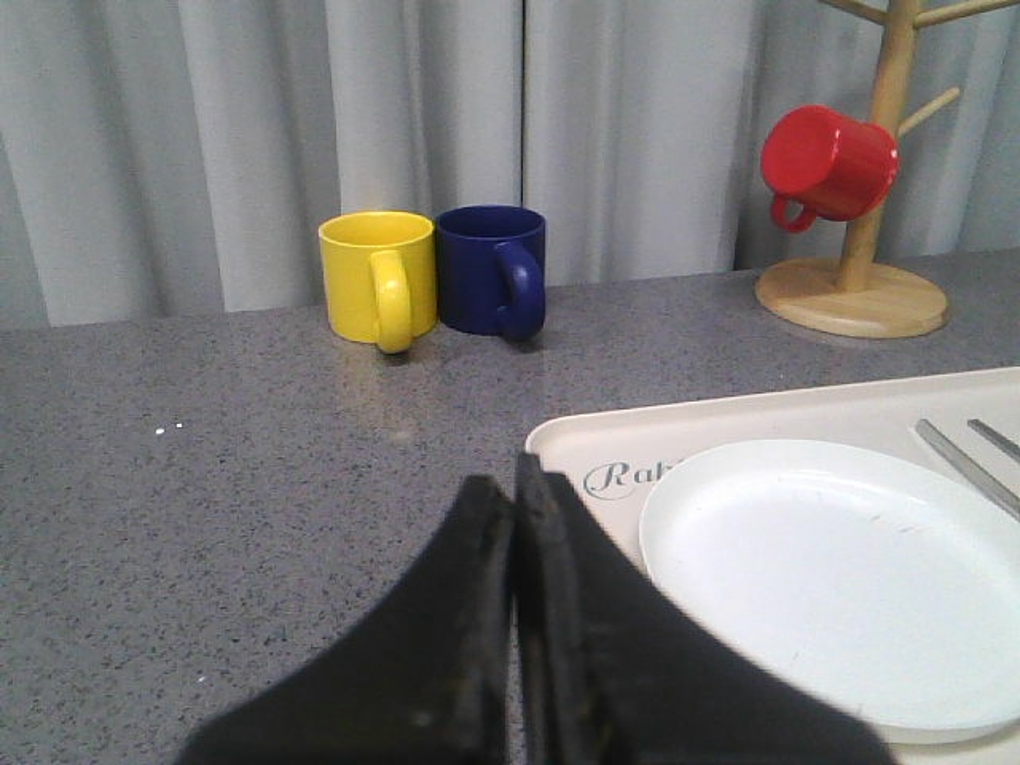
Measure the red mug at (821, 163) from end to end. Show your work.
True span ≈ 9.3 cm
Edges: (764, 178), (895, 146)
Span in pixels = √((895 − 764)² + (178 − 146)²) = 135 px
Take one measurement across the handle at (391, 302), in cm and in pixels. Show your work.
True span ≈ 7.4 cm
Edges: (387, 250), (396, 352)
Span in pixels = √((396 − 387)² + (352 − 250)²) = 102 px
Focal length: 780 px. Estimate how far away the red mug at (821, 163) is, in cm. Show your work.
Depth = focal length × true span / span in pixels = 780 × 9.3 / 135 = 53.7 cm
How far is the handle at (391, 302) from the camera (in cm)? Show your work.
Depth = focal length × true span / span in pixels = 780 × 7.4 / 102 = 56.6 cm
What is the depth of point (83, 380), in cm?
55.7
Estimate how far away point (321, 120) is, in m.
0.634
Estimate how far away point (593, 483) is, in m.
0.440
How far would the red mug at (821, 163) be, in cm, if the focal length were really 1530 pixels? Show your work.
Depth = focal length × true span / span in pixels = 1530 × 9.3 / 135 = 105.4 cm
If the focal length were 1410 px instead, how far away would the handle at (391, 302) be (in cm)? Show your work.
Depth = focal length × true span / span in pixels = 1410 × 7.4 / 102 = 102.3 cm
